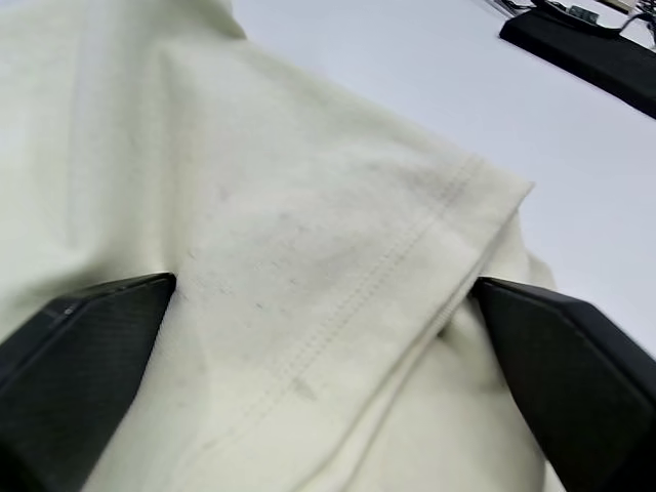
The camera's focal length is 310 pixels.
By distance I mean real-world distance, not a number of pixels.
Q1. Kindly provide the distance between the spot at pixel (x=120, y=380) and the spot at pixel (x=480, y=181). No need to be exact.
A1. 11 cm

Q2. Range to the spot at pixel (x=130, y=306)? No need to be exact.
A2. 7 cm

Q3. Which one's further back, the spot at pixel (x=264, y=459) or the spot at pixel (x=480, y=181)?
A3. the spot at pixel (x=480, y=181)

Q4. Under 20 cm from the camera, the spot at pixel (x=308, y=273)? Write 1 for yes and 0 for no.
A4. 1

